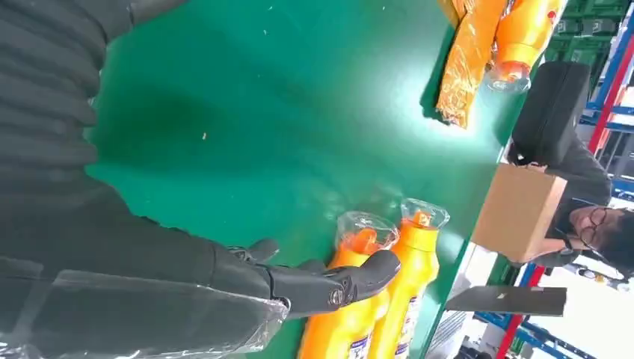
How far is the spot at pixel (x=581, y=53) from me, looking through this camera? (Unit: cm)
255cm.

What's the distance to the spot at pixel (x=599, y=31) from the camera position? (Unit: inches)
102in.

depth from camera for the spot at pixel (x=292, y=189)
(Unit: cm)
27cm.

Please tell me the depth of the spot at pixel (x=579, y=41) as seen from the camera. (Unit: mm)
2551mm.

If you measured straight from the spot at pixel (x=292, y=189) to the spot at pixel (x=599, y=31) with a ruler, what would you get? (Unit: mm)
3510mm.

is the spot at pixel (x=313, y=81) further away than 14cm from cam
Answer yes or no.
Yes.

